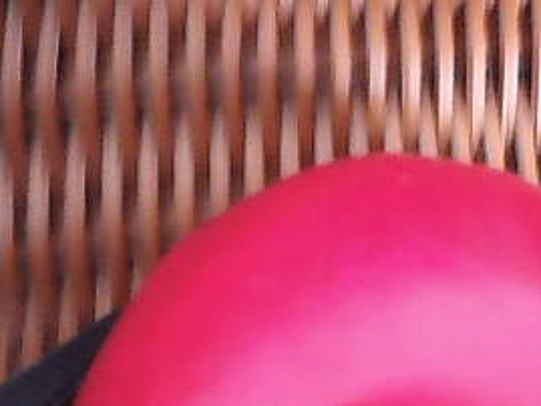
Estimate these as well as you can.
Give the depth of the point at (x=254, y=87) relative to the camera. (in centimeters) Around 14.1 cm
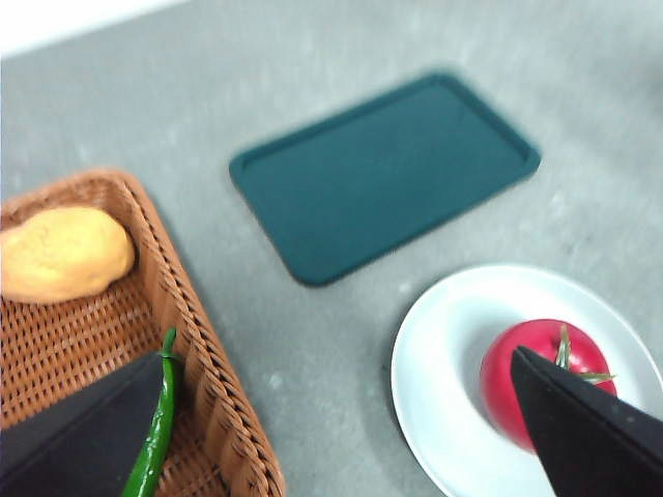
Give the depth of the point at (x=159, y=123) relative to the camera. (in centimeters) Around 48.6 cm
